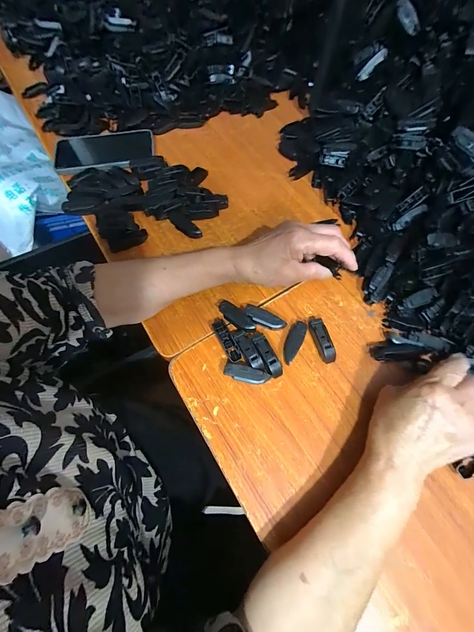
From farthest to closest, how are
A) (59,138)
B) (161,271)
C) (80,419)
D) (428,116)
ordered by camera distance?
(59,138), (428,116), (161,271), (80,419)

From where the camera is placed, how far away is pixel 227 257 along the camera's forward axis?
0.33m

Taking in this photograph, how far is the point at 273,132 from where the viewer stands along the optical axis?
0.50 m

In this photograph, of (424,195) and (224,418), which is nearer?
(224,418)

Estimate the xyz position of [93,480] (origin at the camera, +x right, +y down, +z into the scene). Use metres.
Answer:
(-0.127, 0.146, 0.244)

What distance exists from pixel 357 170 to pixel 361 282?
16.3cm

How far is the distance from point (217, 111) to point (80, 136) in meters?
0.25

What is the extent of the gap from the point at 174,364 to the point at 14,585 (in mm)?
210

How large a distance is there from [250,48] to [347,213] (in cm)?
39.4

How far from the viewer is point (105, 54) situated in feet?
1.67

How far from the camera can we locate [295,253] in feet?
1.02

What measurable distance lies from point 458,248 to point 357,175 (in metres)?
0.17

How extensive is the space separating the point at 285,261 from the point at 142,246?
22.0 centimetres

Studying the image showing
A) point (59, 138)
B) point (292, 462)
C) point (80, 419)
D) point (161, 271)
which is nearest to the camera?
point (80, 419)

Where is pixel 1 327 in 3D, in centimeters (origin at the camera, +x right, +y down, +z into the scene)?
(-20.3, 1.0, 23.8)

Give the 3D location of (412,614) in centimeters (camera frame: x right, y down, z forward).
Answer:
(16.5, 28.1, 25.9)

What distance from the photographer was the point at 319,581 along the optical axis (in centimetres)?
22.7

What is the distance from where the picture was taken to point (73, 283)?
0.31 meters

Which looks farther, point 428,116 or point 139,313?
point 428,116

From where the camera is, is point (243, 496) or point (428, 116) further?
point (428, 116)

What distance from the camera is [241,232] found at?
1.365 ft

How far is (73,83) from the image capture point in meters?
0.50

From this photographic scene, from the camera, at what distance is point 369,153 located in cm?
41.9
